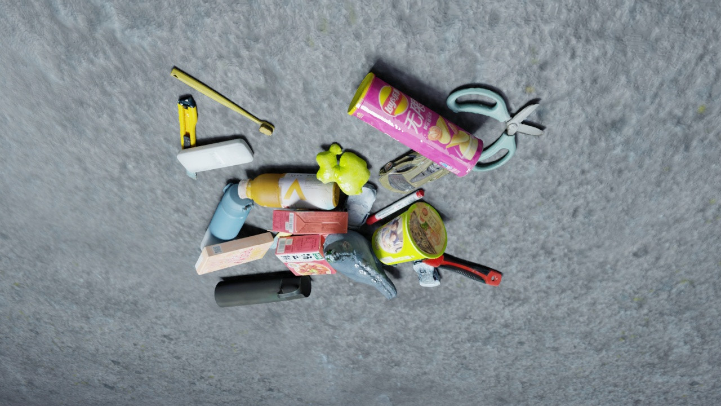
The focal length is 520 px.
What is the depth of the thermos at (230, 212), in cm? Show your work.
Edges: (229, 183), (201, 250)
Actual size parallel to the image plane ≈ 15.4 cm
Size in pixels = √((229 - 201)² + (250 - 183)²) = 73 px
Depth = focal length · actual size / size in pixels = 520 · 15.4 / 73 = 109.7 cm
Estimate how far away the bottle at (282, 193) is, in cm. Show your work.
Edges: (237, 189), (340, 192)
Actual size parallel to the image plane ≈ 19.5 cm
Size in pixels = √((340 - 237)² + (192 - 189)²) = 103 px
Depth = focal length · actual size / size in pixels = 520 · 19.5 / 103 = 98.4 cm
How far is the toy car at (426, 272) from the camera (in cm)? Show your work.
Edges: (413, 262), (439, 284)
Actual size parallel to the image plane ≈ 7.7 cm
Size in pixels = √((439 - 413)² + (284 - 262)²) = 34 px
Depth = focal length · actual size / size in pixels = 520 · 7.7 / 34 = 117.8 cm
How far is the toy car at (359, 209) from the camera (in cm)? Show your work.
Edges: (369, 182), (349, 228)
Actual size parallel to the image plane ≈ 9.9 cm
Size in pixels = √((369 - 349)² + (228 - 182)²) = 50 px
Depth = focal length · actual size / size in pixels = 520 · 9.9 / 50 = 103.0 cm
